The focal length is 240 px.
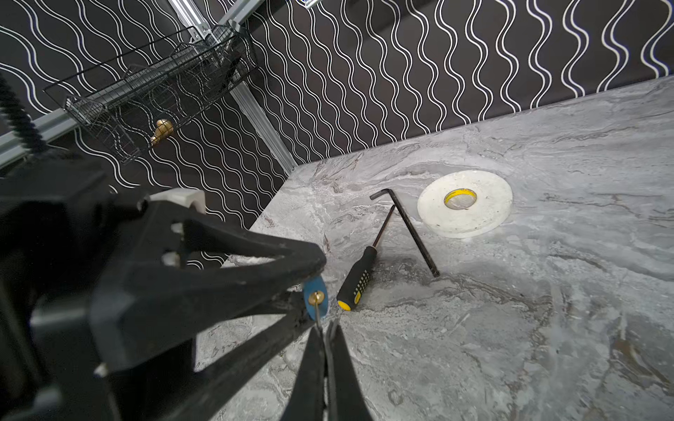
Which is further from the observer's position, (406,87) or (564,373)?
(406,87)

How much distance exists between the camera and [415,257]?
0.321 m

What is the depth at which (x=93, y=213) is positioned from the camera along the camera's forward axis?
73 millimetres

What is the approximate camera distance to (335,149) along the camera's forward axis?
721 mm

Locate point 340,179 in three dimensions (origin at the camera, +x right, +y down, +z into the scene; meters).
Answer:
(0.036, -0.057, 0.576)

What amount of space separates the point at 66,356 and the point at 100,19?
27.48 inches

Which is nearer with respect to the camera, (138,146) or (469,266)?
(469,266)

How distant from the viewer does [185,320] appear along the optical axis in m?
0.067

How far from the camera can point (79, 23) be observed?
0.452 m

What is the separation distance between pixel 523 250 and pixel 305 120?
0.594 meters

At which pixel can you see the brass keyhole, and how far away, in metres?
[316,296], 0.116 metres

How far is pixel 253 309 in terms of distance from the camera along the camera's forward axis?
0.124m

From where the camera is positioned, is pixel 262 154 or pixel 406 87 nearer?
pixel 406 87

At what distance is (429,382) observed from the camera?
0.221 meters

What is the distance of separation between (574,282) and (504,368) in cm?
10.1

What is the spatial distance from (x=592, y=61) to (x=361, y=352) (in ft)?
1.765

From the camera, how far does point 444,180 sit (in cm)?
37.9

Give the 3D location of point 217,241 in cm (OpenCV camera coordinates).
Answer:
(-5.0, 1.6, 11.0)
